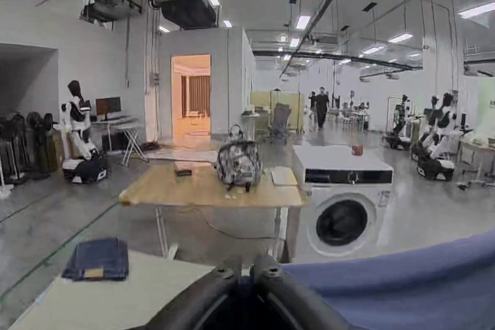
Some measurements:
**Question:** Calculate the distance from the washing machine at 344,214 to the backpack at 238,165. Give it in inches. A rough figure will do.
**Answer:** 30 in

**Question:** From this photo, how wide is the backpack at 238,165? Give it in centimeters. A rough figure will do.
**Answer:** 30 cm

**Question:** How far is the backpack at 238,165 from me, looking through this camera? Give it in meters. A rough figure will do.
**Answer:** 1.28 m

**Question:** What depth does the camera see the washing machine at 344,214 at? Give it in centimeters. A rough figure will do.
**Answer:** 137 cm

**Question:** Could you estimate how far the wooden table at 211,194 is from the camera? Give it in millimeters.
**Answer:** 1211 mm

